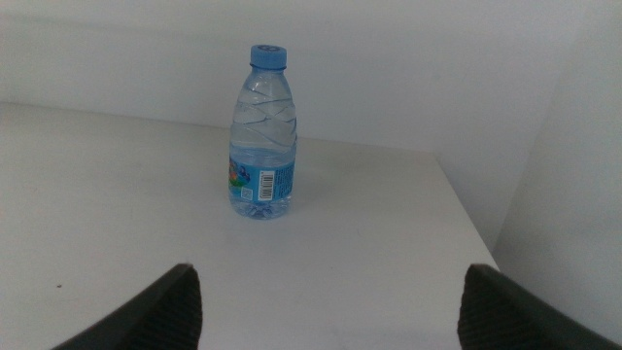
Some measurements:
1. How wide is the bottle, so I know how far to open the claw, in cm?
6.4 cm
2. Tell me the actual length of the bottle. (Unit: cm)
17.0 cm
3. i need the depth for the bottle
(Unit: cm)
41.9 cm
